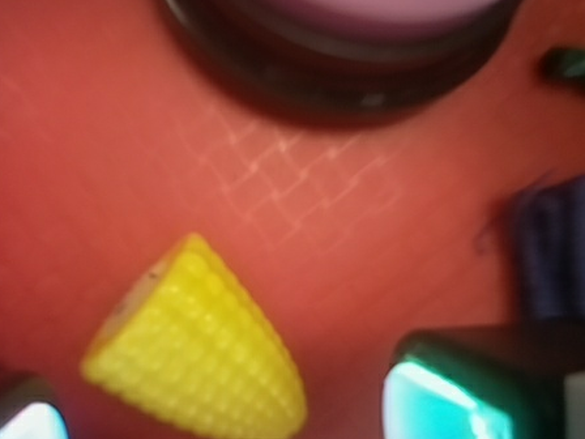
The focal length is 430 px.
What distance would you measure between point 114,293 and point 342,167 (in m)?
0.06

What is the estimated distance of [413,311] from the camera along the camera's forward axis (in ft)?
0.33

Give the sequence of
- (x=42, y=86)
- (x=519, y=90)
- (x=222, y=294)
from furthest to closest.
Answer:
(x=519, y=90), (x=42, y=86), (x=222, y=294)

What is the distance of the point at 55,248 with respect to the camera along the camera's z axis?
0.09 m

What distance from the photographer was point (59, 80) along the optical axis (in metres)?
0.09

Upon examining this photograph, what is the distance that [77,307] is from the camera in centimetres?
8.7

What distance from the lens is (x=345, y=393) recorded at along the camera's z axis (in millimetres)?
96

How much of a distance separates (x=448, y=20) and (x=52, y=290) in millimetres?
92

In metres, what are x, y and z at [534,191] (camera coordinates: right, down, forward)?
(0.053, -0.006, 0.099)

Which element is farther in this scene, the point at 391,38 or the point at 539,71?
the point at 539,71

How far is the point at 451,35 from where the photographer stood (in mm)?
80

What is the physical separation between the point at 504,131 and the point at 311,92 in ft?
0.17

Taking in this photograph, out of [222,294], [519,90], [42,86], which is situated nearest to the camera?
[222,294]

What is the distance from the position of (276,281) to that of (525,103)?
0.07m

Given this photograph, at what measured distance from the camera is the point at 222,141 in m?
0.10

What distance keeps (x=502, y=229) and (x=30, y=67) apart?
11.5cm

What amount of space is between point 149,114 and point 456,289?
0.08m

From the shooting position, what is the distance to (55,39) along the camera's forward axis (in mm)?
91

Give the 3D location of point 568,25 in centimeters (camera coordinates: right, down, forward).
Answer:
(7.2, -5.1, 11.6)

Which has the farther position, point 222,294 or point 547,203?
point 547,203

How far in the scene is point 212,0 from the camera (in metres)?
0.08

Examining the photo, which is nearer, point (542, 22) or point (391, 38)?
point (391, 38)

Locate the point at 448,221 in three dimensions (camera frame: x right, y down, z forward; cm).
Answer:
(3.6, 0.0, 10.4)
